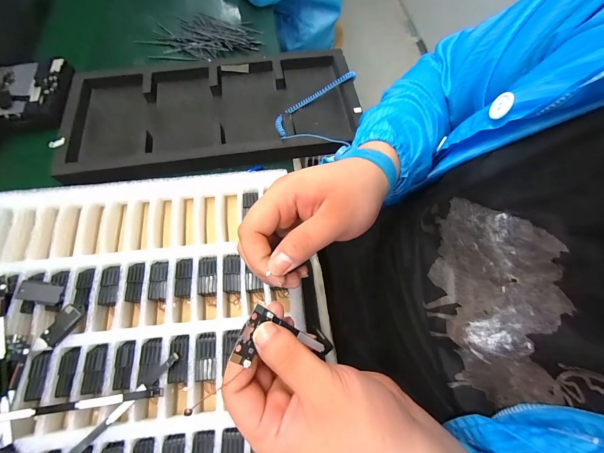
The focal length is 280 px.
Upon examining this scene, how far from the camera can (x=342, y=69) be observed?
0.546m

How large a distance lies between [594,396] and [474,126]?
20.5 cm

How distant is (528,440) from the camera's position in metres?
0.167

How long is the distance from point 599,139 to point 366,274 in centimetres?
24.3

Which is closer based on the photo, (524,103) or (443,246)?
(524,103)

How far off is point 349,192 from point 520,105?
140mm

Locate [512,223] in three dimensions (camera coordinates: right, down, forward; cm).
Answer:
(16.0, -0.2, 21.0)

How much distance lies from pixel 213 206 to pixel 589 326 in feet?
1.131

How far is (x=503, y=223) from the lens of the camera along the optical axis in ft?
0.704

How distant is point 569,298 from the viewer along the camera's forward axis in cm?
17.7

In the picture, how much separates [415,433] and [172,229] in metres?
0.308

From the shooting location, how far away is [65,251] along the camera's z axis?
30.1 cm

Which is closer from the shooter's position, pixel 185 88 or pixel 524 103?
pixel 524 103

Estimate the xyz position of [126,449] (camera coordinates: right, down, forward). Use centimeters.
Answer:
(-14.6, 18.6, 22.9)

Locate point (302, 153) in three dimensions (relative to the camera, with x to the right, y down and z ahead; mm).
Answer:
(1, -119, 448)

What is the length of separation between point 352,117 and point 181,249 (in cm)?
34.8

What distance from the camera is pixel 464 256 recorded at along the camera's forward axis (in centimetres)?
25.0

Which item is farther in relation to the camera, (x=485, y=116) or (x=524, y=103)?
(x=485, y=116)

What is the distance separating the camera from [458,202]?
0.251 m

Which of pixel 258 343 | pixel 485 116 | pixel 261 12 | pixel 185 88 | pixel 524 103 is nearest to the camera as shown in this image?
pixel 258 343

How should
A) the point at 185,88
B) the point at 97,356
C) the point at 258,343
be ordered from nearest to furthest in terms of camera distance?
the point at 258,343
the point at 97,356
the point at 185,88

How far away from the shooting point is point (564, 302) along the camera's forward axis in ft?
0.585

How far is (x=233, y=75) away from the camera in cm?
50.9
